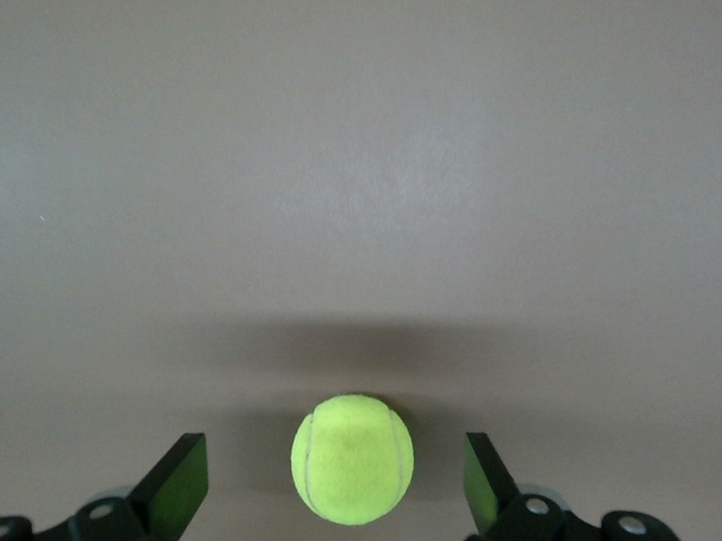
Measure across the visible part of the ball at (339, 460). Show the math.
True size ~ 6.5 cm
Edges: (290, 460), (414, 460)
Size in the image = 414 - 290 = 124 px
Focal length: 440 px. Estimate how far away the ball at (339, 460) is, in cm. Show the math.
Depth = focal length * true size / size in the image = 440 * 6.5 / 124 = 23.1 cm
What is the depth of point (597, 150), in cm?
25.5
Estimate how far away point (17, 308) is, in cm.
27.1
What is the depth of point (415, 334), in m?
0.264
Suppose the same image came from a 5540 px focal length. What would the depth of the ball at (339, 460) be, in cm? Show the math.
Depth = focal length * true size / size in the image = 5540 * 6.5 / 124 = 290.4 cm
